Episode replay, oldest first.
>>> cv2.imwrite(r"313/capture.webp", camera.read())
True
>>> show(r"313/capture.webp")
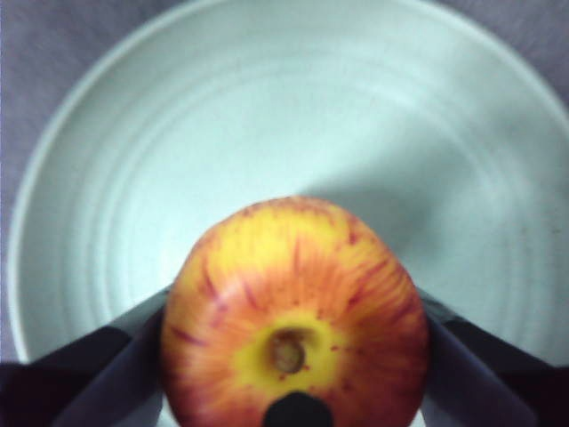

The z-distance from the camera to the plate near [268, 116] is 15.1 cm.
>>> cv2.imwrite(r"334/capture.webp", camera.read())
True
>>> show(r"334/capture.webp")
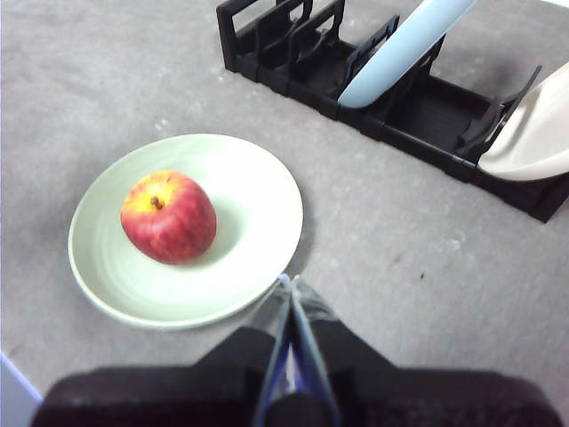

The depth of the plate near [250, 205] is 38.9 cm.
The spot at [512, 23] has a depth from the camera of 56.9 cm.
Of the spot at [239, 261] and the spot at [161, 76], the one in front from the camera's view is the spot at [239, 261].
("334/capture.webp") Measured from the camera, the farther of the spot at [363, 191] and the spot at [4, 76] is the spot at [4, 76].
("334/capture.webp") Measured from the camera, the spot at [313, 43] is 47.7 cm away.
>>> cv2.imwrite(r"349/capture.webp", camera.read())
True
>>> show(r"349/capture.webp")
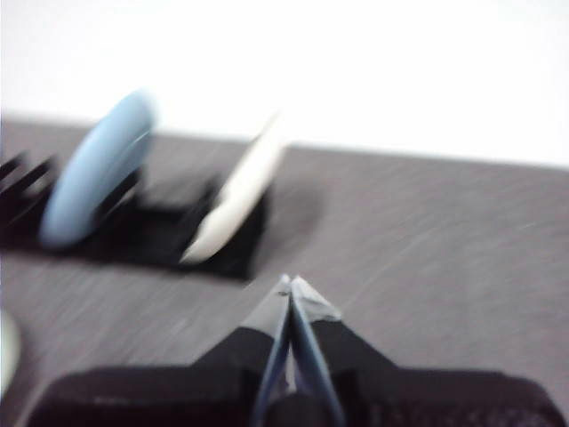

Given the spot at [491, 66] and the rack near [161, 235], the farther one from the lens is the spot at [491, 66].
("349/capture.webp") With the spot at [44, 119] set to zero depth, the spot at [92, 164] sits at -45.6 cm.
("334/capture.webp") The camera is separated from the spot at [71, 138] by 44.0 cm.
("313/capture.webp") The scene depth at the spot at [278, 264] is 8.3 cm.
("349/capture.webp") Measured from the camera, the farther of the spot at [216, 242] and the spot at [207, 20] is the spot at [207, 20].
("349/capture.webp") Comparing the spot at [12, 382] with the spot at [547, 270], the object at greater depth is the spot at [547, 270].
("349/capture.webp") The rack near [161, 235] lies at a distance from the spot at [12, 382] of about 22.5 cm.
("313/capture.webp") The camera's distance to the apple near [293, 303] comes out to 8.3 cm.
